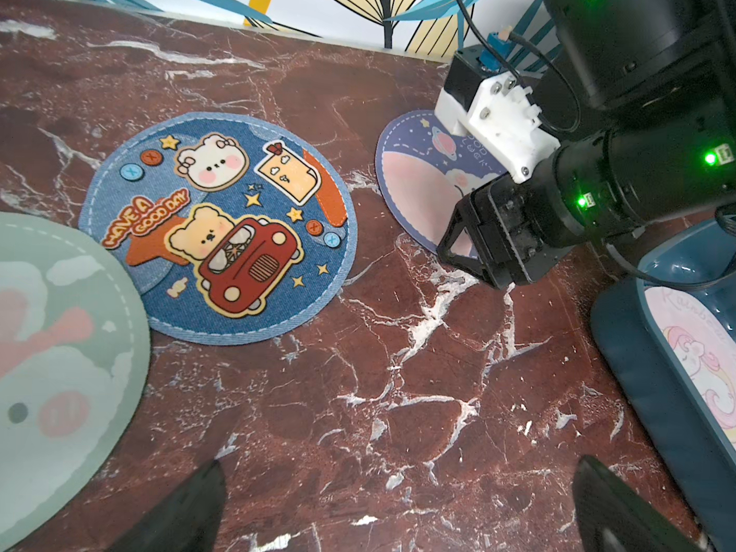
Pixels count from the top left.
[request] Guess how far the pink unicorn coaster near [712, 378] is from the lens. Answer in millimetres. Tell me briefly.
[reply] The pink unicorn coaster near [712, 378] sits about 327 millimeters away.
[request] Pick the nearer of the surface at [67, 186] and the surface at [73, 549]. Tell me briefly.
[reply] the surface at [73, 549]
[request] Can you tell how far the surface at [311, 191] is from the camera (millimetres)? Tell me briefly.
[reply] It's roughly 296 millimeters from the lens.
[request] Relative to the camera, is the surface at [424, 48] farther off than the surface at [376, 267]? (yes/no)
[reply] yes
[request] What's the depth of the surface at [46, 431] in this frame (millimetres)? Tell me briefly.
[reply] 195 millimeters.
[request] What's the length of the vector from the surface at [46, 431] to the surface at [67, 186] (millimetres)? Tell me briefly.
[reply] Estimated: 144 millimeters.
